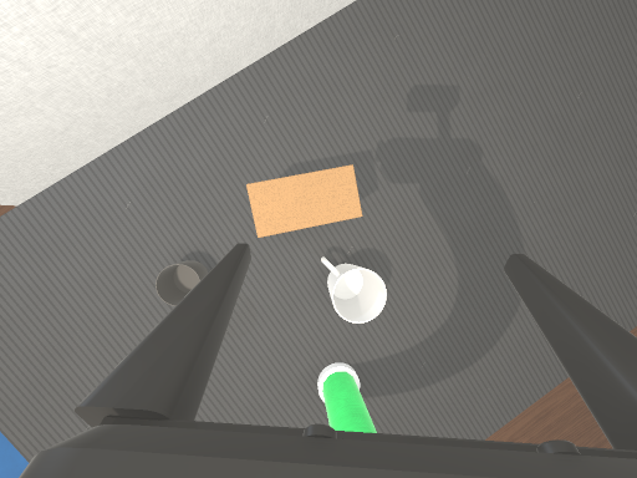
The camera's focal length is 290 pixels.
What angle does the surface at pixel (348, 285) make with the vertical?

90 deg

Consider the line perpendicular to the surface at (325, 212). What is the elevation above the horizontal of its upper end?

90 deg

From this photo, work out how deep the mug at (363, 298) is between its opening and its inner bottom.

11.1 centimeters

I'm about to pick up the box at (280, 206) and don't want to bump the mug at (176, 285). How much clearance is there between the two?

13.7 centimeters

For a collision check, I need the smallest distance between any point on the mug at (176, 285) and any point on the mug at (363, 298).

21.8 centimeters

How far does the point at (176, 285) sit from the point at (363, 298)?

37.3 centimeters

